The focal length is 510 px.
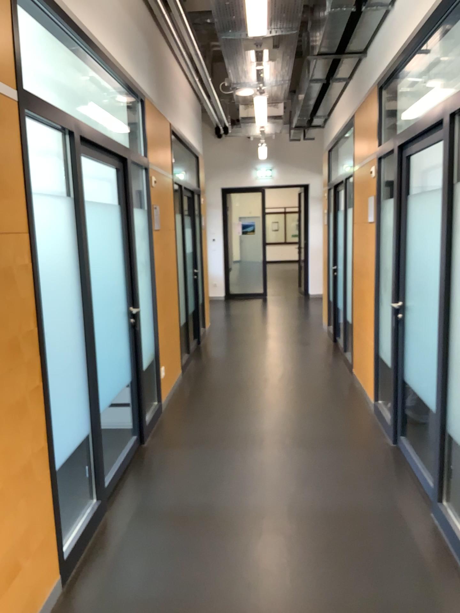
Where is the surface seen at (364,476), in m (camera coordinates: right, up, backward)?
(0.84, -1.10, -3.18)

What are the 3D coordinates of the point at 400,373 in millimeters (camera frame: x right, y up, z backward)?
(1243, -537, -3727)

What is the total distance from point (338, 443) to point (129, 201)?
2259 millimetres

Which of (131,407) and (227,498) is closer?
(227,498)

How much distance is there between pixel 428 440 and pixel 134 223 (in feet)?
7.96

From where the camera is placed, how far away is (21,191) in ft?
6.36

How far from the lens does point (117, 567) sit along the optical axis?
240cm

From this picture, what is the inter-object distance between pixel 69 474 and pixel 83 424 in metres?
0.30

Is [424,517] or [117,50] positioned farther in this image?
[117,50]

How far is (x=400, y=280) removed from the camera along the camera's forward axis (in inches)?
147

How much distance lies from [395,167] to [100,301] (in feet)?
7.80

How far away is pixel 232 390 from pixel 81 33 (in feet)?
10.8

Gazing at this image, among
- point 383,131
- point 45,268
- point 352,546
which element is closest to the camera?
point 45,268

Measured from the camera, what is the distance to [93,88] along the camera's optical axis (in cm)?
443

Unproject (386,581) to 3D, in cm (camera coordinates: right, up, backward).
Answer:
(69, -124, -225)

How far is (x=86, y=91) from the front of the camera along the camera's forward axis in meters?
4.39

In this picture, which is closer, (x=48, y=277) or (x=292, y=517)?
(x=48, y=277)

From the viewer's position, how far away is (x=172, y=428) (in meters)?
4.06

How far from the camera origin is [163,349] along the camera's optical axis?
486cm

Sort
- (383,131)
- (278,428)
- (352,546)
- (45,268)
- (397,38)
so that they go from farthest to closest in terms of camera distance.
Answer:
(278,428)
(383,131)
(397,38)
(352,546)
(45,268)

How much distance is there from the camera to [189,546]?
254 cm

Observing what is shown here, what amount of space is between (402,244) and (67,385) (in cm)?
248

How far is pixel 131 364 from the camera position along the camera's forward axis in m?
3.72
